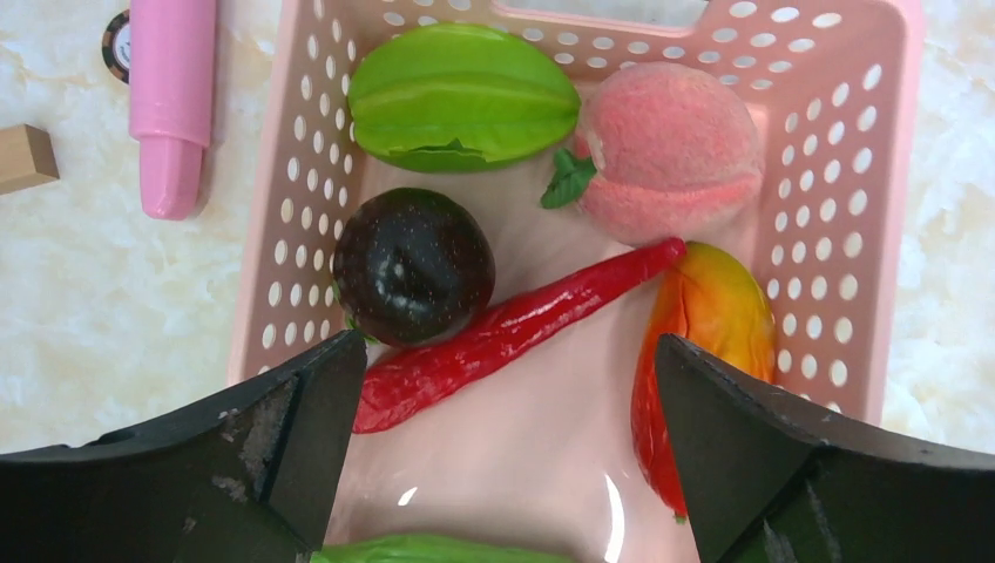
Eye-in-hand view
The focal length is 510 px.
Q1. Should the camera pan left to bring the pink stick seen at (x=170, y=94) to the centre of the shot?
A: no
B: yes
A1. B

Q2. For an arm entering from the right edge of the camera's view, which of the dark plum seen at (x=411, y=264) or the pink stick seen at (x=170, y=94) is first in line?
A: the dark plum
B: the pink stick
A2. A

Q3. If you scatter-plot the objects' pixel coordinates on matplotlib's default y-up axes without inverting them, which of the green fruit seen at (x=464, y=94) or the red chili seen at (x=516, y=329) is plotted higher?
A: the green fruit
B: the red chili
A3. B

